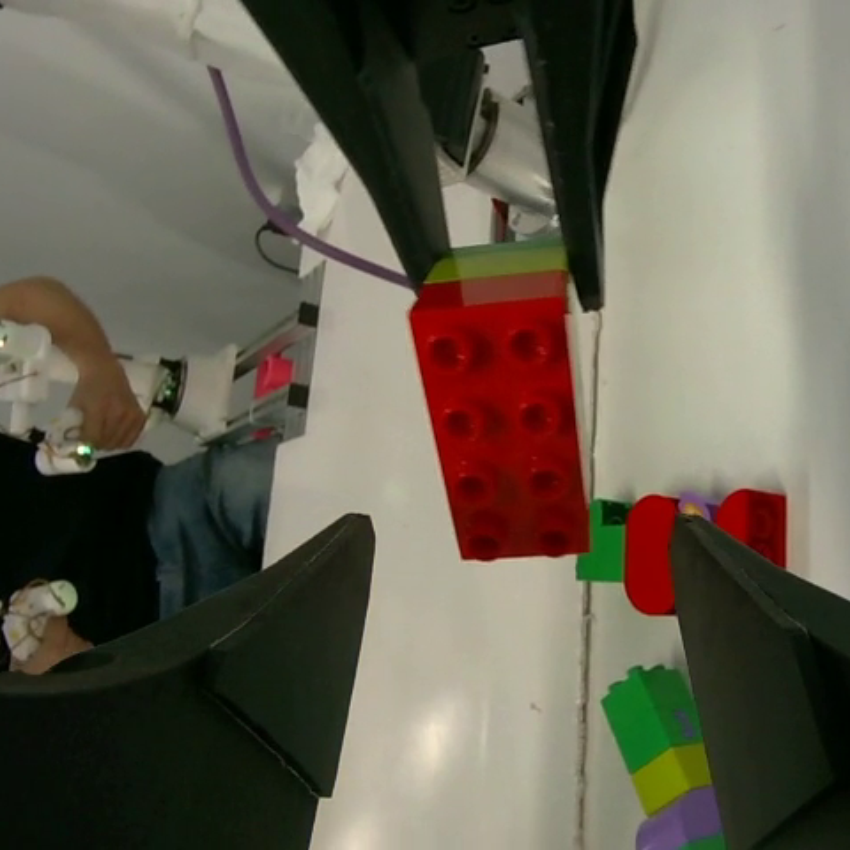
- Is the gripper's left side, from the camera's view, the side facing the green brick at (650, 709)?
A. no
B. yes
- A
- Swinging the camera right or left: which one points it more away from the green brick at (650, 709)?
A. right
B. left
- B
